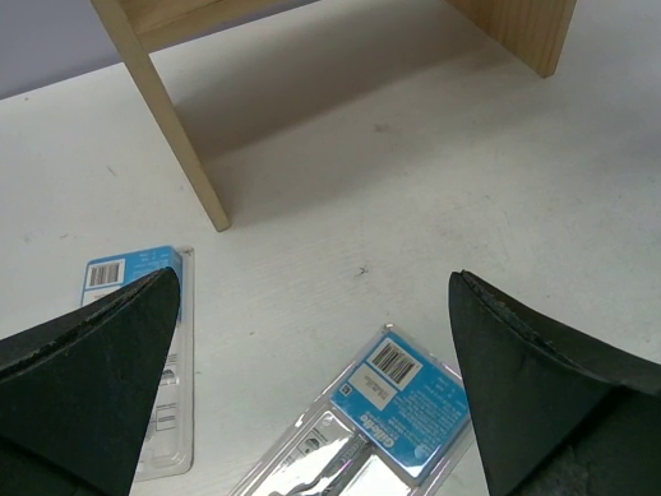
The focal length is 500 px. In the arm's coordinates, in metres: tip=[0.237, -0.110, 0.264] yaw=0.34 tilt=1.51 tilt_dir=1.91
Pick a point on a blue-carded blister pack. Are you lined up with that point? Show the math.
Blue-carded blister pack: pixel (369, 452)
Where the gripper would land if lowered straight down: (366, 452)
Gap right in the image ≈ 0.003 m
Gap up in the image ≈ 0.001 m
Image right, in the arm's axes = (cos(yaw), sin(yaw)) = (cos(0.34), sin(0.34)) = (0.943, 0.333)
Image up, in the arm's axes = (-sin(yaw), cos(yaw)) = (-0.333, 0.943)
Move = gap right × image right + gap up × image up = 0.003 × (0.943, 0.333) + 0.001 × (-0.333, 0.943) = (0.002, 0.002) m
New position = tip + move = (0.237, -0.110) + (0.002, 0.002) = (0.239, -0.108) m
Distance to move = √(0.002² + 0.002²) = 0.003 m
Lined up (within 0.02 m)? 0.003 < 0.02, so yes
